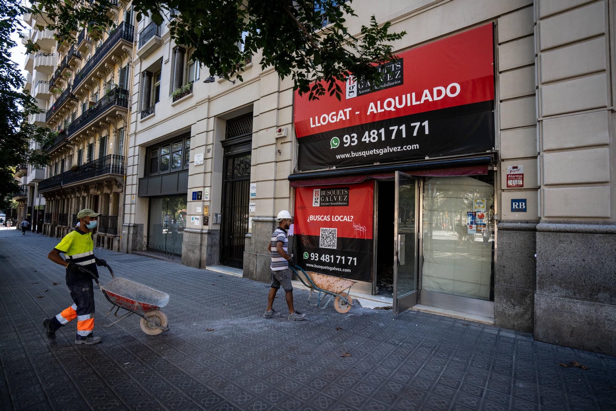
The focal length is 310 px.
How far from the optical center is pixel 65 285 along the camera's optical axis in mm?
7836

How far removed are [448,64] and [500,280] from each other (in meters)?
4.15

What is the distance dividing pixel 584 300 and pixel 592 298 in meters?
0.10

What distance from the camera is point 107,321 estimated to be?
5.29 metres

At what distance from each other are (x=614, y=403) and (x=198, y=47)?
6702 millimetres

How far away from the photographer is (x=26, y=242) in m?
22.2

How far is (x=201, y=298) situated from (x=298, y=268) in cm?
261

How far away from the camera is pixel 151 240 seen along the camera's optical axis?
15695mm

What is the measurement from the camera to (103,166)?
1850 centimetres

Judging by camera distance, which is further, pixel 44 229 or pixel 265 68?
pixel 44 229

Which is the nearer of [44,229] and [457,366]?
[457,366]

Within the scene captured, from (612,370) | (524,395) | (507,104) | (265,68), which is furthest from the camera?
(265,68)

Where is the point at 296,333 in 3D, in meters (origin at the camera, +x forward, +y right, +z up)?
(4.78, -0.17, -1.97)

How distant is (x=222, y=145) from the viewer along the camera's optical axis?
1153 cm

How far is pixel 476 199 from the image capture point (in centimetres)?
592

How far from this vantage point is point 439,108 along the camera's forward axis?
6.14 m

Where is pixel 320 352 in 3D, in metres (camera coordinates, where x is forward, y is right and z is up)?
(4.08, 0.16, -1.94)

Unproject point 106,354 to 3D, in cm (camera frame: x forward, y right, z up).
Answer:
(395, -257, -190)

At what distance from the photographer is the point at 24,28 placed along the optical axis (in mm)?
7430

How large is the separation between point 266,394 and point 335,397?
2.26ft

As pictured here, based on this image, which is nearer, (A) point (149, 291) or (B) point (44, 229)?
(A) point (149, 291)

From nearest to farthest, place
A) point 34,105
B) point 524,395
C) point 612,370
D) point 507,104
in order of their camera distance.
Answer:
point 524,395, point 612,370, point 507,104, point 34,105

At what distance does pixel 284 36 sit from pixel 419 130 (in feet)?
10.9
